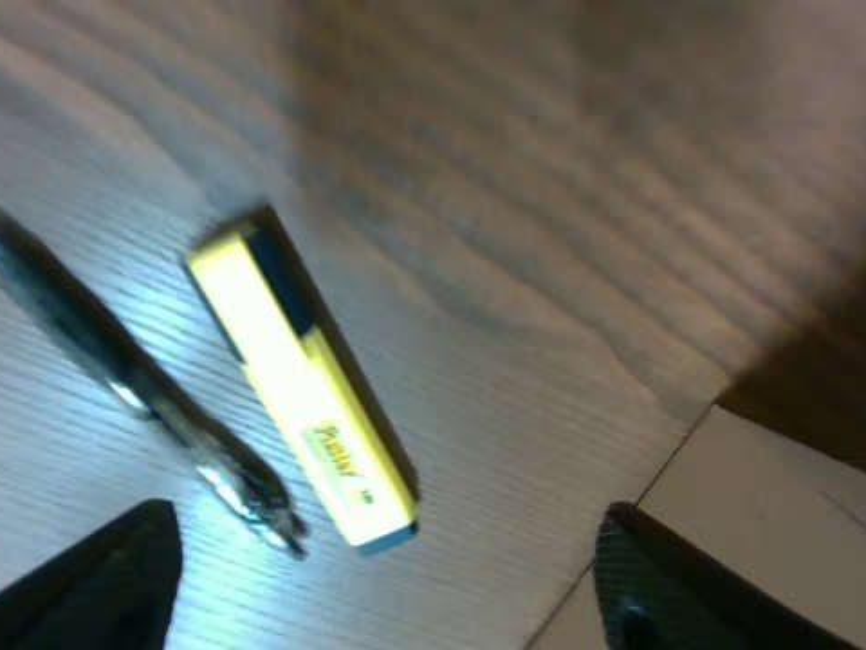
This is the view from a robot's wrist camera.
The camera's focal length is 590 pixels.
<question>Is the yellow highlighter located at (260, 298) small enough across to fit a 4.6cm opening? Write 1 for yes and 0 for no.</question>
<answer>1</answer>
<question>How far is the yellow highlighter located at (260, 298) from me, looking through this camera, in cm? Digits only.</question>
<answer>15.6</answer>
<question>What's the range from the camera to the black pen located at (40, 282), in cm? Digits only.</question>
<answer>15.7</answer>
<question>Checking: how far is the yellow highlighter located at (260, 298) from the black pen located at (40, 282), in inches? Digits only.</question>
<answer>2.4</answer>
